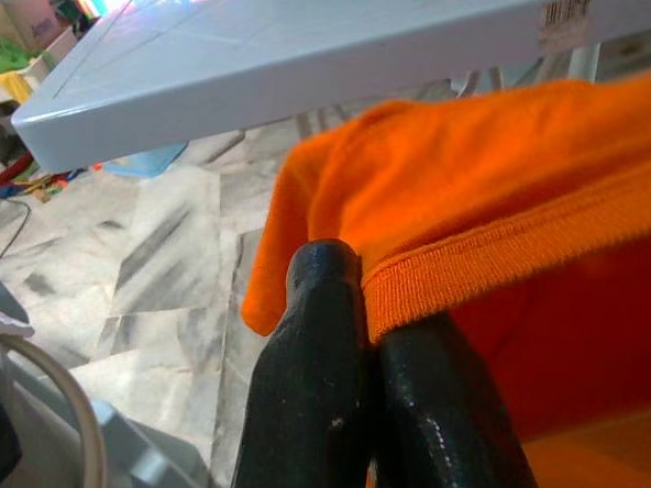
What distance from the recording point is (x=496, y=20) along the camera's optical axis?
300 millimetres

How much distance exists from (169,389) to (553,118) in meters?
1.067

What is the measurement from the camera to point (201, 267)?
1.276 metres

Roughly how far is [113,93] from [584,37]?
1.115ft

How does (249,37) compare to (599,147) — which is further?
(249,37)

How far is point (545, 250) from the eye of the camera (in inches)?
2.49

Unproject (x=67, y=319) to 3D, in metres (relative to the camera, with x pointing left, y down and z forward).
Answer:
(0.724, 0.211, 1.257)

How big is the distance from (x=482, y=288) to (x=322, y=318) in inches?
0.91

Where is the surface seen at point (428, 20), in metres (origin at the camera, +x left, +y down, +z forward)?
(-0.070, -0.153, 0.301)

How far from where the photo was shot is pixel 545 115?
0.330ft

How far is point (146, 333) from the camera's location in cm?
115.0

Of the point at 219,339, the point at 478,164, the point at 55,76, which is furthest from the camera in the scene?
the point at 219,339

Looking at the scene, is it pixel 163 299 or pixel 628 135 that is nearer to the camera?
pixel 628 135

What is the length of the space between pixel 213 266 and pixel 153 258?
0.217 meters

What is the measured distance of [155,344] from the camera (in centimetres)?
112.0

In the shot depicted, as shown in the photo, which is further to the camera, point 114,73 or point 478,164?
point 114,73

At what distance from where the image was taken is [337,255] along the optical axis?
0.075 metres

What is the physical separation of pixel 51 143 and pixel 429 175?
1.066ft

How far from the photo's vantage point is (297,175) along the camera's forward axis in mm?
132

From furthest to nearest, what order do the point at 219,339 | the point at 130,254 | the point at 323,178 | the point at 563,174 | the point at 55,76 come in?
the point at 130,254 > the point at 219,339 > the point at 55,76 > the point at 323,178 > the point at 563,174

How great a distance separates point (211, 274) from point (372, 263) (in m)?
1.223

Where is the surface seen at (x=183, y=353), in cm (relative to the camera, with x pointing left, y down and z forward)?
(34.3, 26.4, 108.3)

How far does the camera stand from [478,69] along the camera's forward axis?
321 millimetres
